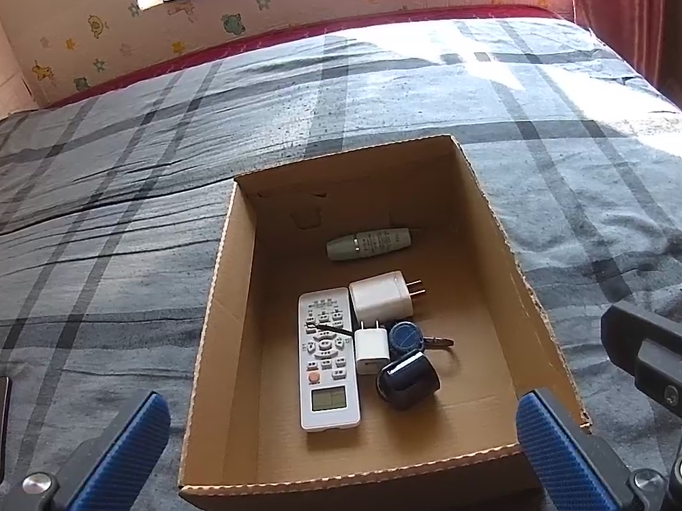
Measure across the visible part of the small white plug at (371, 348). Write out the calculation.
True span ≈ 3.8 cm
Edge pixels: (370, 328), (374, 374)
Span in pixels = √((374 − 370)² + (374 − 328)²) = 46 px
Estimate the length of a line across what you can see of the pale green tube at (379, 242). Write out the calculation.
True span ≈ 8.8 cm
Edge pixels: (326, 251), (411, 237)
Span in pixels = √((411 − 326)² + (251 − 237)²) = 86 px
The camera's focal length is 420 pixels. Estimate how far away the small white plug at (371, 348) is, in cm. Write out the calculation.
Distance from the camera = focal length × true span ÷ span in pixels = 420 × 3.8 ÷ 46 = 34.7 cm
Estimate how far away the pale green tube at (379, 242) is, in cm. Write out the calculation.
Distance from the camera = focal length × true span ÷ span in pixels = 420 × 8.8 ÷ 86 = 43.0 cm
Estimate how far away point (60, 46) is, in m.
1.205
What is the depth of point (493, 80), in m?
0.679
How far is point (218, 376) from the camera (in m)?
0.266
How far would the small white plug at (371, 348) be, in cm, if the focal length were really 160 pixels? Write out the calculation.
Distance from the camera = focal length × true span ÷ span in pixels = 160 × 3.8 ÷ 46 = 13.2 cm
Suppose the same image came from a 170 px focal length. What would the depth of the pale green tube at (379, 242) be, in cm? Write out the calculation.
Distance from the camera = focal length × true span ÷ span in pixels = 170 × 8.8 ÷ 86 = 17.4 cm
